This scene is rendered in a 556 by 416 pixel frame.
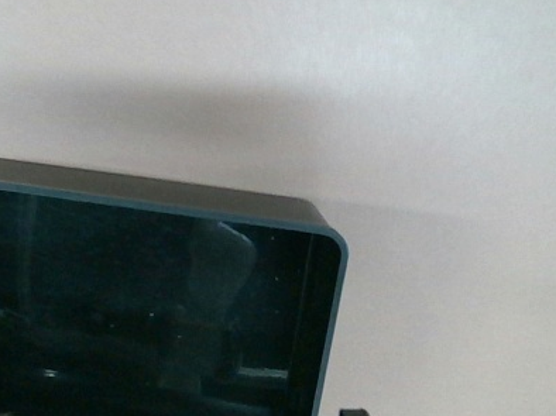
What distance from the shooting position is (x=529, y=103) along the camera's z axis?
0.369 meters

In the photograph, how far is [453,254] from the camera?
39.3 cm

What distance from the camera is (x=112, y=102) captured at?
37.2cm

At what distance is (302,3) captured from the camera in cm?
35.6

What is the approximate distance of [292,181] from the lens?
0.384 meters

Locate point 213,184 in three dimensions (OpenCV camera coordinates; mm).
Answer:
(-46, -17, 385)

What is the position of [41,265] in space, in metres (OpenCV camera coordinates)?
(-0.181, 0.044, 0.400)

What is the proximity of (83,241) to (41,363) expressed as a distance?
0.114 metres

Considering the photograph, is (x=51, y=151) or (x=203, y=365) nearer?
(x=51, y=151)

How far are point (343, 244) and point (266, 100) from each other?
0.440 feet

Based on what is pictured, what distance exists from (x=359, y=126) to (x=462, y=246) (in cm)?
11.0

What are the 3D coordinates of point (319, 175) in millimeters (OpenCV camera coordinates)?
(28, -22, 382)

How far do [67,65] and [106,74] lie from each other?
0.094 ft

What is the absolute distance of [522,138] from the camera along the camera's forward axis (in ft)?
1.228

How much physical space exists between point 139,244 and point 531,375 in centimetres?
30.1

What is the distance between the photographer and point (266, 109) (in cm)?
37.2

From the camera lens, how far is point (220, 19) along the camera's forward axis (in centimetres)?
35.8

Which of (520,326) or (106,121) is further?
(520,326)

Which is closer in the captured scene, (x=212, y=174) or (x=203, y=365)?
(x=212, y=174)

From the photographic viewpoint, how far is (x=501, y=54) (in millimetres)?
362

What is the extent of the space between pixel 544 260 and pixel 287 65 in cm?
22.0
